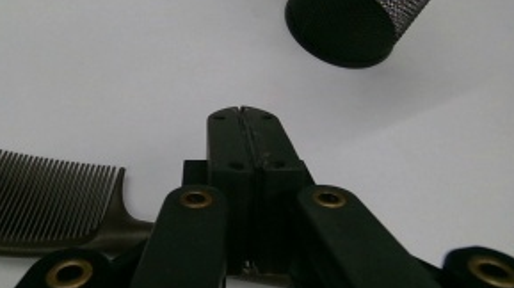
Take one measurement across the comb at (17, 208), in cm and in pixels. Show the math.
Actual size ≈ 5.1 cm
Edge pixels: (9, 255), (27, 156)
Size in the image = √((27 − 9)² + (255 − 156)²) = 101 px
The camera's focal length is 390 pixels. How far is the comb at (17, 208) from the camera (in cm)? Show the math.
Depth = focal length × actual size / size in the image = 390 × 5.1 / 101 = 19.7 cm
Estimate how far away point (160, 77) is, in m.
0.240
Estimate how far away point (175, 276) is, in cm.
5.4
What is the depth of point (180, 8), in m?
0.272
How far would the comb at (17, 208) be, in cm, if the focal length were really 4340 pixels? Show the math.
Depth = focal length × actual size / size in the image = 4340 × 5.1 / 101 = 219.1 cm
